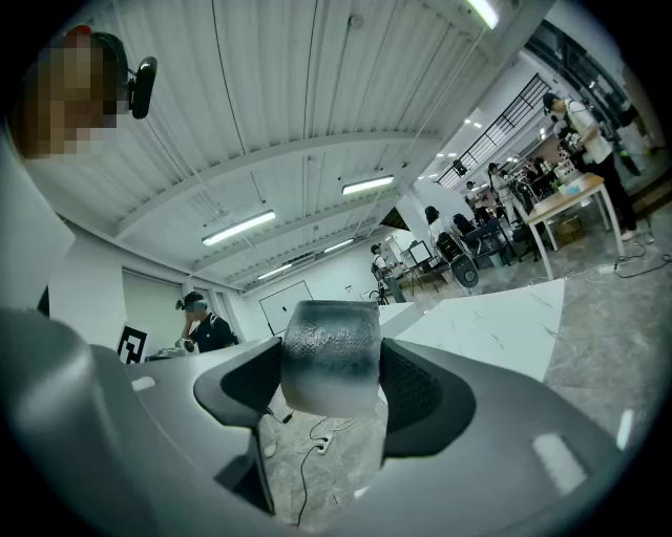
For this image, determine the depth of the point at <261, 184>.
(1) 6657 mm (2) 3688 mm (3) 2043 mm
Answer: 3
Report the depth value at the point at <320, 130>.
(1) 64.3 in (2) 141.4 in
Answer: 1
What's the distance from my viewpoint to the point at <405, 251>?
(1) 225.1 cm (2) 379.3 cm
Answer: 2
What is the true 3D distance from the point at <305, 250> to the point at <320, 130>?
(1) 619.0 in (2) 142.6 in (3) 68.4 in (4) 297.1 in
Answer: 2
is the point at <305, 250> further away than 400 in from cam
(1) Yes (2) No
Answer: 2
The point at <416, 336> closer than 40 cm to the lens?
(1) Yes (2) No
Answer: 2
